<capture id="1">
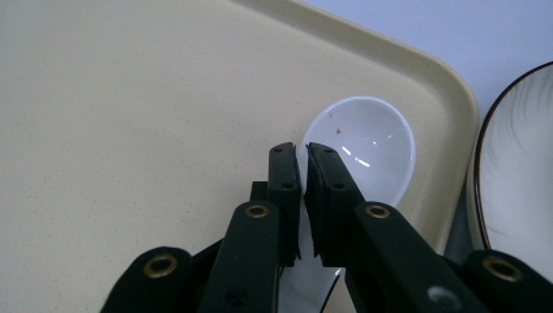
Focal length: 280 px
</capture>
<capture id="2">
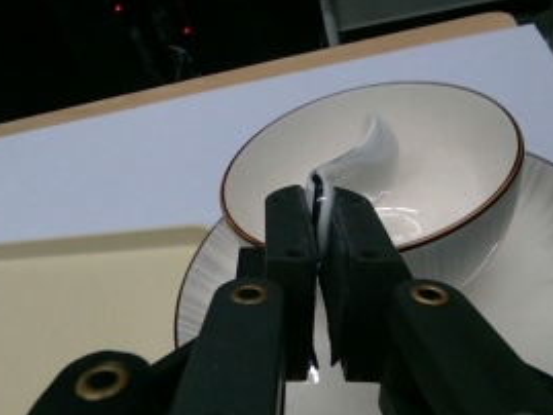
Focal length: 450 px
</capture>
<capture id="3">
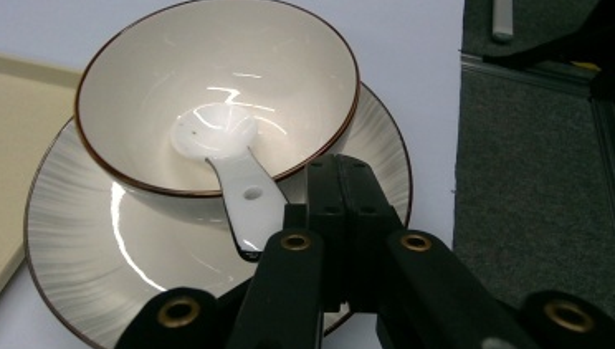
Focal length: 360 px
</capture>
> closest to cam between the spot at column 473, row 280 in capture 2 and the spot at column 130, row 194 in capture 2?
the spot at column 473, row 280 in capture 2
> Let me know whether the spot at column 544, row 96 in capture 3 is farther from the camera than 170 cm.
no
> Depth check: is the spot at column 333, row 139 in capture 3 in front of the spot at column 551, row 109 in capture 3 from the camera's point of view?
yes
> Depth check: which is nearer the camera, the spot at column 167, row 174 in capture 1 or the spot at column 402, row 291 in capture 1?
the spot at column 402, row 291 in capture 1
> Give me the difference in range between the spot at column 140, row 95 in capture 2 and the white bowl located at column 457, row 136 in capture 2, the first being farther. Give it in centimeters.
38.8 cm
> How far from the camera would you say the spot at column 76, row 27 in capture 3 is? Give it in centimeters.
27.9 cm
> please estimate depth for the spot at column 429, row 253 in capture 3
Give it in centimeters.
6.9 cm
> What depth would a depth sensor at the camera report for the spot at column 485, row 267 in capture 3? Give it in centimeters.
82.3 cm
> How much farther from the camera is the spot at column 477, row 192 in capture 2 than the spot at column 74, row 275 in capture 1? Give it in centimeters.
8.6 cm
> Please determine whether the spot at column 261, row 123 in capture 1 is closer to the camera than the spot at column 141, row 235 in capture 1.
no
